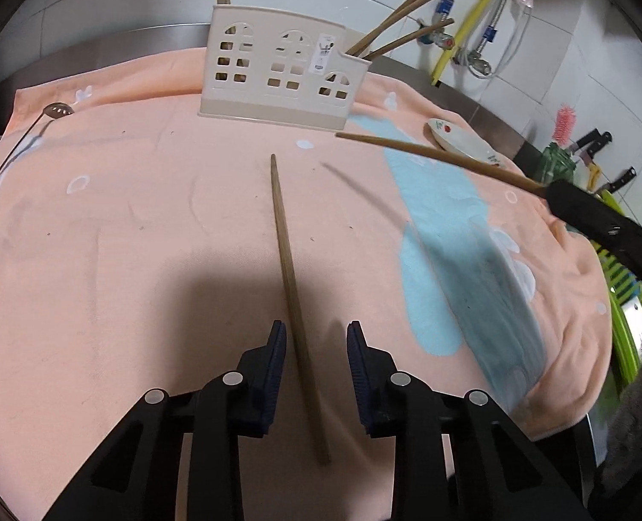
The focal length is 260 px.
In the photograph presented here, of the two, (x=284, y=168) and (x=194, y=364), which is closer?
(x=194, y=364)

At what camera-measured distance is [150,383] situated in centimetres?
9.3

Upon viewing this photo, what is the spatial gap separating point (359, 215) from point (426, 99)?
435mm

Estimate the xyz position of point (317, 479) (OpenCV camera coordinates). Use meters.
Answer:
(-0.001, 0.099, 0.089)

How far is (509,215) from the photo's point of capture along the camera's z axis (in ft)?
1.10

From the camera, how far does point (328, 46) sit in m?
0.22

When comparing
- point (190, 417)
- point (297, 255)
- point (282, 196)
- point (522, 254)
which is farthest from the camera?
point (522, 254)

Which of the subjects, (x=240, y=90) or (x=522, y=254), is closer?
(x=240, y=90)

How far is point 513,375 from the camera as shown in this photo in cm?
15.6

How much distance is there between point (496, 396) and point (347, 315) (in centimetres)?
13.1

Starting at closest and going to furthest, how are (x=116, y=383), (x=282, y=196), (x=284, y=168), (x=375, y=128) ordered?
1. (x=116, y=383)
2. (x=282, y=196)
3. (x=284, y=168)
4. (x=375, y=128)

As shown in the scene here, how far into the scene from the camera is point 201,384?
103 millimetres

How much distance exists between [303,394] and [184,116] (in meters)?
0.31

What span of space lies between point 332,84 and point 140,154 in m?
0.22

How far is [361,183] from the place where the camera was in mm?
248

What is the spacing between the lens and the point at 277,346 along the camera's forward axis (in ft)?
0.32

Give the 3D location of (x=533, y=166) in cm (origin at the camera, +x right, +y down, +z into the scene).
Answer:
(52.3, -23.1, 45.6)

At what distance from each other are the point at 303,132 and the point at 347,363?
0.861ft

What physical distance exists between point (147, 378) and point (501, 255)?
1.095 feet

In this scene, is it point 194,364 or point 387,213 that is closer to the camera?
point 194,364

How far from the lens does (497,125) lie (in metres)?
0.49

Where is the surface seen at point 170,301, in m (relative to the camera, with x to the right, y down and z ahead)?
(-0.080, 0.022, 0.122)

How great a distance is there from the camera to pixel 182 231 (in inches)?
5.96
